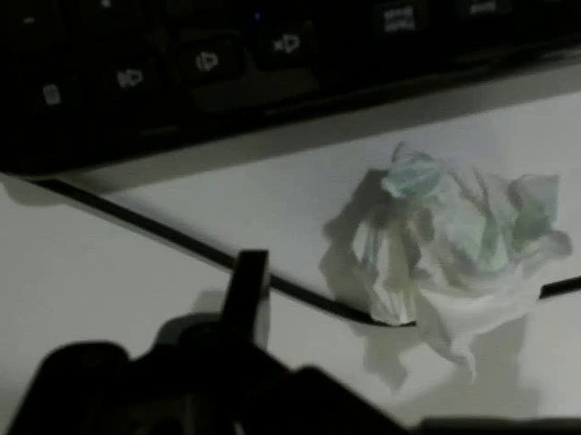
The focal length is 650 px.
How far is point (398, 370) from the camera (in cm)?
20.8
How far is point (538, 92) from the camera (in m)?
0.178
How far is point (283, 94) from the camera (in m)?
0.156
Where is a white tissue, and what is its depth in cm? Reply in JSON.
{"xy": [453, 248], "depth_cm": 16.0}
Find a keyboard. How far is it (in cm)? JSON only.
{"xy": [184, 14], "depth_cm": 15.1}
